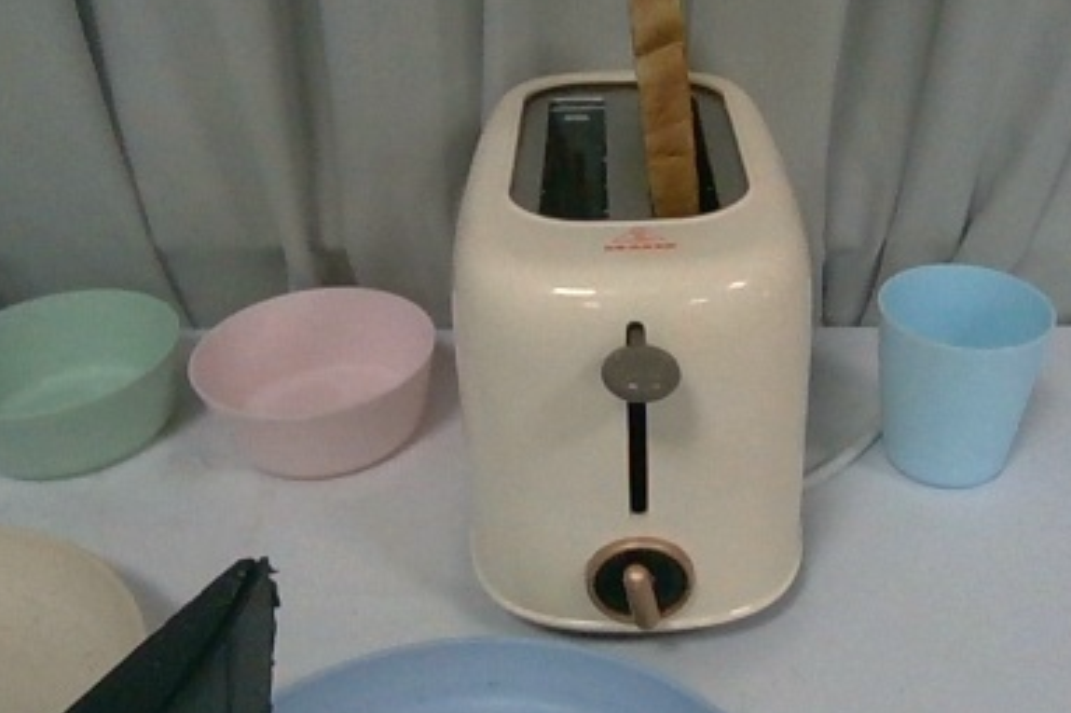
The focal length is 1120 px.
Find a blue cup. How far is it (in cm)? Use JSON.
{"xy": [963, 392], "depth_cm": 47.1}
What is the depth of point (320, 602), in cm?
45.5
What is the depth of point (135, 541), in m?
0.489
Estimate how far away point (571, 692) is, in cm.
38.7
